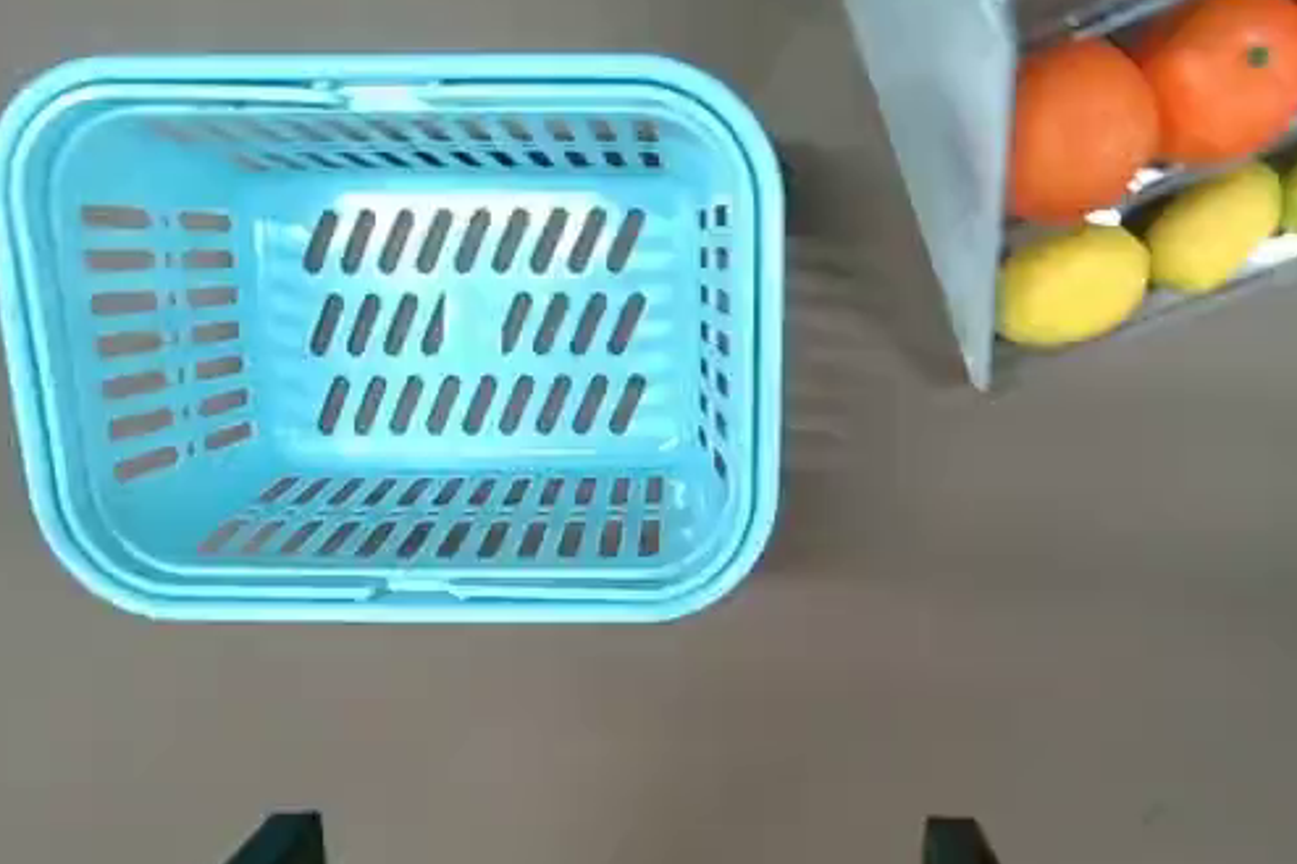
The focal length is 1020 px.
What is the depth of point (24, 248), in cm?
41.1
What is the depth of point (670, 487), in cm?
56.7
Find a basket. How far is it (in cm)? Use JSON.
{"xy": [379, 80], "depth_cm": 39.9}
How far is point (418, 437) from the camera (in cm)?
60.9
